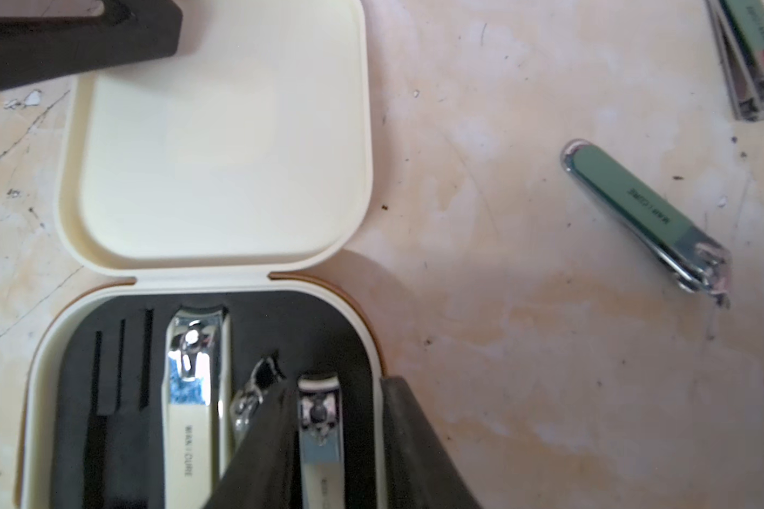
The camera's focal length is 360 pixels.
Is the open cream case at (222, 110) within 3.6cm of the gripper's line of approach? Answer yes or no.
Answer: No.
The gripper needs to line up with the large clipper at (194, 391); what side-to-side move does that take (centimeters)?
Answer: 4.1cm to the left.
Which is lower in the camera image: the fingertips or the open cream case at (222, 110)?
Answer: The fingertips.
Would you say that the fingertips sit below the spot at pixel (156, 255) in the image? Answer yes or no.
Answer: Yes.
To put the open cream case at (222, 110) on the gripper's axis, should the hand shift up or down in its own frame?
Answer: Up.
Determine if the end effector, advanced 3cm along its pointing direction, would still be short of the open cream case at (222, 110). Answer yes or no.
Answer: Yes.
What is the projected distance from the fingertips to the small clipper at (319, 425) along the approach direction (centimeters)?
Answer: 0.5cm.
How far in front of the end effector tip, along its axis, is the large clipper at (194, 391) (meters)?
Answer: 0.011m.
